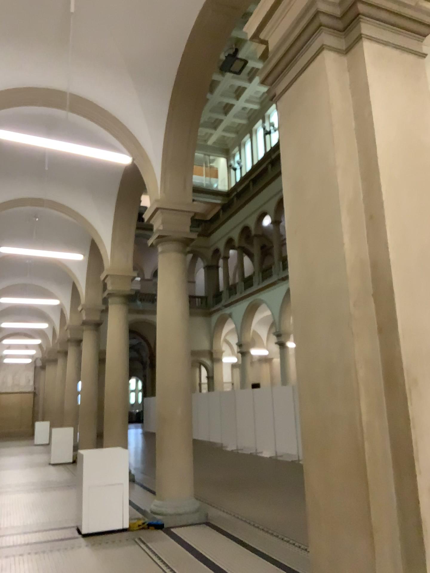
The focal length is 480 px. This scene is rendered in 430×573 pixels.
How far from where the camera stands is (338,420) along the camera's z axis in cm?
291

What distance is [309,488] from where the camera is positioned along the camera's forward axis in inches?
120

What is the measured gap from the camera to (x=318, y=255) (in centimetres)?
318

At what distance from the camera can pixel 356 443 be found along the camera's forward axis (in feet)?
8.96

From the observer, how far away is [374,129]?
10.1 ft

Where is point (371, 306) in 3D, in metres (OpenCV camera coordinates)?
(0.92, 0.13, 2.85)

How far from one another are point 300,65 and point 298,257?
4.70 ft

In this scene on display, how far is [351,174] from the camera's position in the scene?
3113 millimetres

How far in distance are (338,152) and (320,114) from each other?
0.33 meters

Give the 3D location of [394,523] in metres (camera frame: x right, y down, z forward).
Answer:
(0.95, 1.27, 2.57)

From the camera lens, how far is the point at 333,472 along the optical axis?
2898 mm

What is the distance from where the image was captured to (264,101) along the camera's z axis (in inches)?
157

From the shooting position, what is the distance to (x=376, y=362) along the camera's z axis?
276 centimetres

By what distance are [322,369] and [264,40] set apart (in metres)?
2.71

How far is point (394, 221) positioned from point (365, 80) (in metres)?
0.99

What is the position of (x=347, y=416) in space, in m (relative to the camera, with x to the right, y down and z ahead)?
(0.77, 0.77, 2.84)
